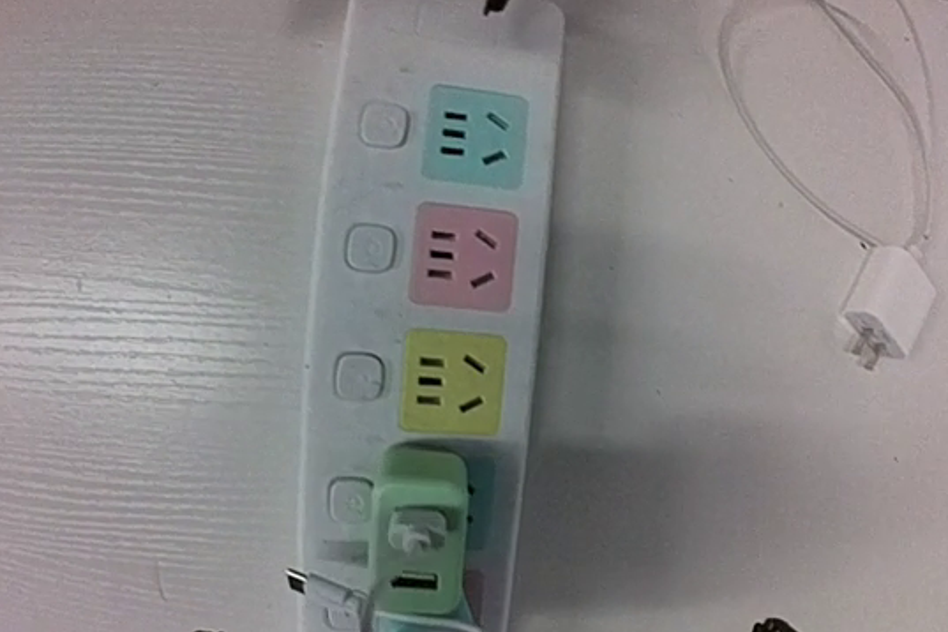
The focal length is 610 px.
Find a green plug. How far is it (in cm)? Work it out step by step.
Position in the image: (421, 491)
Opposite edges: (373, 527), (466, 533)
Span in the image = sqrt((466 - 373)^2 + (533 - 527)^2) = 93 px
True span: about 2.5 cm
Depth = focal length * true span / span in the image = 610 * 2.5 / 93 = 16.4 cm
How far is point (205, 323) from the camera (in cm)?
21.0
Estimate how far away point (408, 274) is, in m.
0.195
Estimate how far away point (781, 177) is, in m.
0.259
